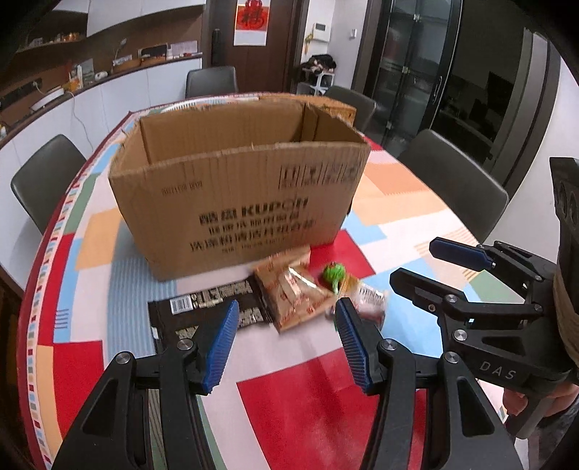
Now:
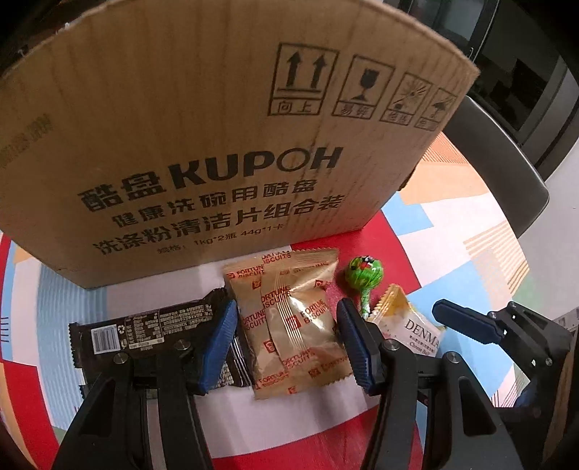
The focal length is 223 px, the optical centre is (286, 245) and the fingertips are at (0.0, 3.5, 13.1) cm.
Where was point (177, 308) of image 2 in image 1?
[230, 284]
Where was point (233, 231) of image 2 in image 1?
[261, 240]
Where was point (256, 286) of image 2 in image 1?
[271, 270]
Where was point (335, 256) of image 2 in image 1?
[309, 250]
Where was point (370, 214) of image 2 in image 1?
[333, 230]
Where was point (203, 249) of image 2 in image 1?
[244, 251]
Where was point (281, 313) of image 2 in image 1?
[286, 279]
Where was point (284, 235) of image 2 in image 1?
[286, 244]
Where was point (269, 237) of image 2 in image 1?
[278, 244]
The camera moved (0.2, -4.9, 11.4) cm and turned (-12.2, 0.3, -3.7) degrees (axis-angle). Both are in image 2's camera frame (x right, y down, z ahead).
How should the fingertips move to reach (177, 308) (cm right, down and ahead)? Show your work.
Match in image 1: (230, 284)
Lens distortion: too large to triangulate
Depth by eye ≈ 11.5 cm
Right of the camera ≈ -6.3 cm
Down from the camera ≈ 3.6 cm
Offset = (right, down, depth) - fingertips = (-6.3, 3.6, 11.5) - (0.0, 3.5, 13.1) = (-6.3, 0.1, -1.6) cm
Between the fingers? no
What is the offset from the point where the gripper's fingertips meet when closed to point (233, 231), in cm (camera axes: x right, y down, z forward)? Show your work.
Match in image 1: (261, 240)
Lens distortion: small
Corrected for the turn = (261, 240) rotated by (12.2, -0.3, 3.7) degrees = (261, 190)
Disparity in y = 190 - 231 = -41 px
Pixels from centre = 190 - 245 = -55 px
Depth = (focal length * move down - pixels from centre * move ahead) / disparity = (223 * (-4.9) - (-55) * 11.4) / (-41) = (-1092.7 - (-627)) / (-41) = -465.7 / (-41) = 11.4 cm
Right of the camera = (x - centre x) * depth / focal length = (233 - 286) * 11.4 / 223 = -2.7 cm
Down from the camera = (y - centre y) * depth / focal length = (231 - 245) * 11.4 / 223 = -0.7 cm
Offset = (right, down, depth) - fingertips = (-2.7, -0.7, 11.4) - (0.0, 3.5, 13.1) = (-2.7, -4.2, -1.7) cm
Between the fingers? no
